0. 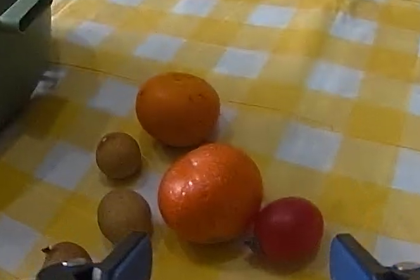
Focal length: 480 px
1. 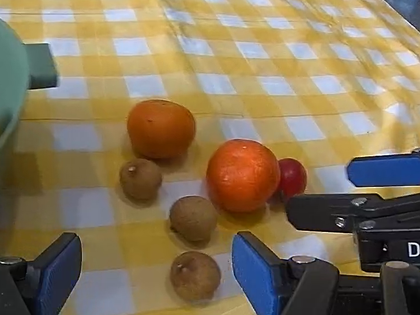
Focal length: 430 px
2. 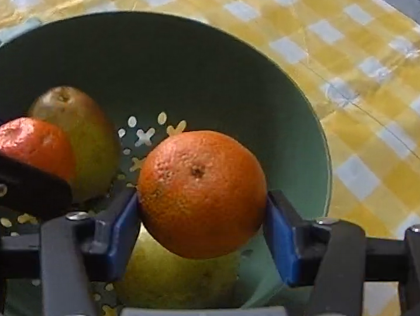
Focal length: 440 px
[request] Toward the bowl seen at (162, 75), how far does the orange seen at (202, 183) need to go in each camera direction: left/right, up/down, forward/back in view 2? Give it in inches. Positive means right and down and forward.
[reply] (-1.0, -1.5, +6.0)
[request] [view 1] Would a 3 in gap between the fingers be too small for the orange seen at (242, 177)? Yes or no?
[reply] No.
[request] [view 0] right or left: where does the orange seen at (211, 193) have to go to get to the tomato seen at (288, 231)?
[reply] right
